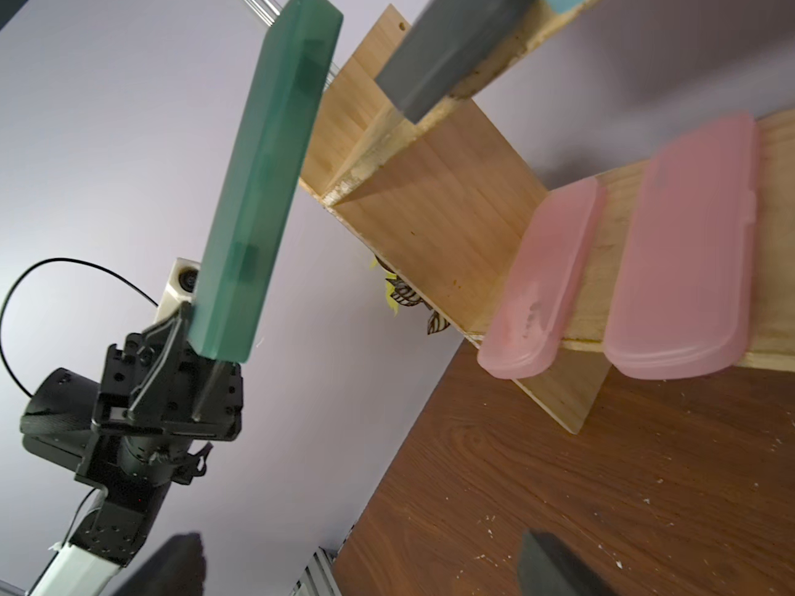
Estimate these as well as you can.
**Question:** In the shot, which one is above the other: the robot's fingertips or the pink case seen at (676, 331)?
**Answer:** The pink case seen at (676, 331) appears above the robot's fingertips in the shot.

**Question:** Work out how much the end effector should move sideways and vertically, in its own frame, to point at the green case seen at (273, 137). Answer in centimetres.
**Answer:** The in-plane displacement from the gripper axis to the green case seen at (273, 137) amounts to 3.9 centimetres to the left and 7.3 centimetres up.

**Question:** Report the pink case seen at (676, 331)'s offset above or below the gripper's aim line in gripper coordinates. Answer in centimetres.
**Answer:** The gripper's vertical error to the pink case seen at (676, 331), expressed in its own frame, is 2.6 centimetres down.

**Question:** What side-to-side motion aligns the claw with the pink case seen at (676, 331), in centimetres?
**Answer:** That's 19.5 centimetres to the right.

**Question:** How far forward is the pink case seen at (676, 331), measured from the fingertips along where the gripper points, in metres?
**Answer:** 0.157 metres forward.

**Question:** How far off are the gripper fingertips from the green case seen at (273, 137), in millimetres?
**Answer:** The fingertips are 187 millimetres from the green case seen at (273, 137).

